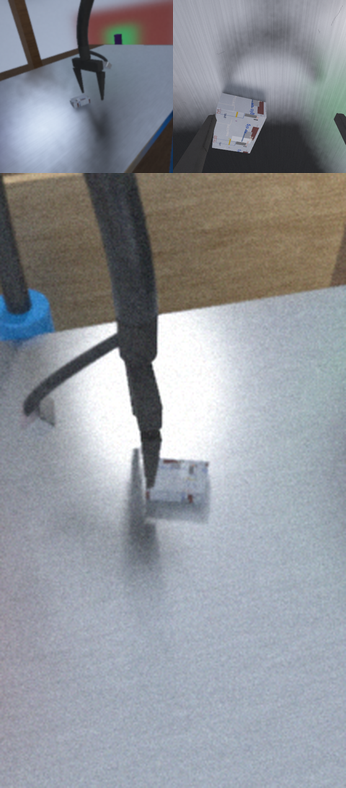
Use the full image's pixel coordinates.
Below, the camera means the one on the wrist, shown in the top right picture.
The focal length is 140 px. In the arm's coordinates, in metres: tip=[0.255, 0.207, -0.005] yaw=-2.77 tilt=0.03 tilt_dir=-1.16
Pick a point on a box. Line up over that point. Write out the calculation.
Box: pixel (238, 122)
Going straight down, the gripper lands at: (273, 95)
Error right in the image ≈ -0.036 m
Error up in the image ≈ -0.016 m
Image right, in the arm's axes = (cos(yaw), sin(yaw)) = (cos(-2.77), sin(-2.77)) = (-0.932, -0.363)
Image up, in the arm's axes = (-sin(yaw), cos(yaw)) = (0.363, -0.932)
Move = error right * image right + error up * image up = -0.036 * (-0.932, -0.363) + (-0.016) * (0.363, -0.932) = (0.028, 0.028) m
Goal = tip + move = (0.255, 0.207) + (0.028, 0.028) = (0.283, 0.235) m
Length of the move = sqrt(0.028^2 + 0.028^2) = 0.040 m
Lined up already (within 0.02 m)? 0.040 >= 0.02, so no
